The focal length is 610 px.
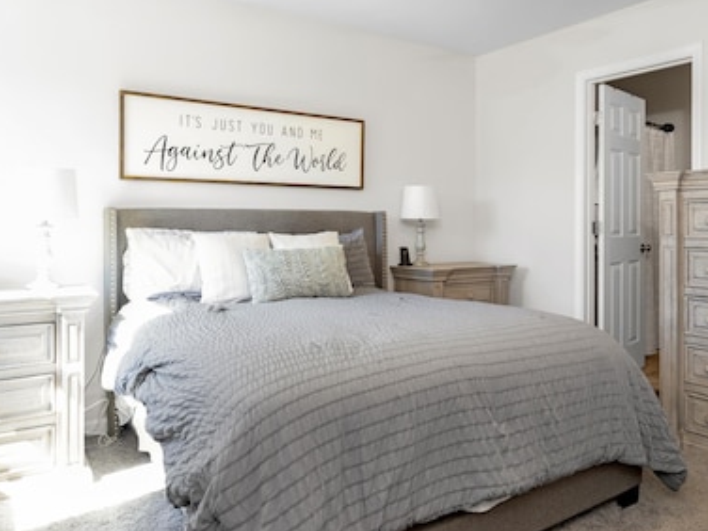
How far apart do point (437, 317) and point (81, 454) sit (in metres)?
1.67

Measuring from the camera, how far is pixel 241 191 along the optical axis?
3722 mm

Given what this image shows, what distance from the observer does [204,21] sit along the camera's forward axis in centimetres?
356

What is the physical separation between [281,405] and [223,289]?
1.54 metres

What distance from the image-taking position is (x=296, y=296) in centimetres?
301

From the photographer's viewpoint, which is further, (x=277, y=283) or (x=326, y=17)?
(x=326, y=17)

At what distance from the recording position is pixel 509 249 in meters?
4.46

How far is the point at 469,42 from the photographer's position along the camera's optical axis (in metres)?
4.27

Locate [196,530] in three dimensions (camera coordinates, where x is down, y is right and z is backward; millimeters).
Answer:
(628, -367, -1510)

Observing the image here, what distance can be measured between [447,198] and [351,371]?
3.07m

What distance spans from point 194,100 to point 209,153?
0.30 meters

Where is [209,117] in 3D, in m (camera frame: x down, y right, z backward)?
(-0.86, -0.82, -3.58)

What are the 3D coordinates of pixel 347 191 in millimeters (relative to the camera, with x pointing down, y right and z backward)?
(-502, -34, -4091)

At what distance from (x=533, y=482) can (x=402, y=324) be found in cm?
68

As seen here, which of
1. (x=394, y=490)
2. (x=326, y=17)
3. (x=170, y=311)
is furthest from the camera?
(x=326, y=17)

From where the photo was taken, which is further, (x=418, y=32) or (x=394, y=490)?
(x=418, y=32)

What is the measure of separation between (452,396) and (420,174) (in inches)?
113

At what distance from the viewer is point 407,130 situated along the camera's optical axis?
4.36 metres

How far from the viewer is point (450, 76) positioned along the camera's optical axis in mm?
4544

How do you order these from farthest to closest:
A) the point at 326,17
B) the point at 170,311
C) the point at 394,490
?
the point at 326,17, the point at 170,311, the point at 394,490

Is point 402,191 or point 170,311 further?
point 402,191

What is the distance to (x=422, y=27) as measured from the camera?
3974mm

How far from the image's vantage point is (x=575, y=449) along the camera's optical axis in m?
1.97
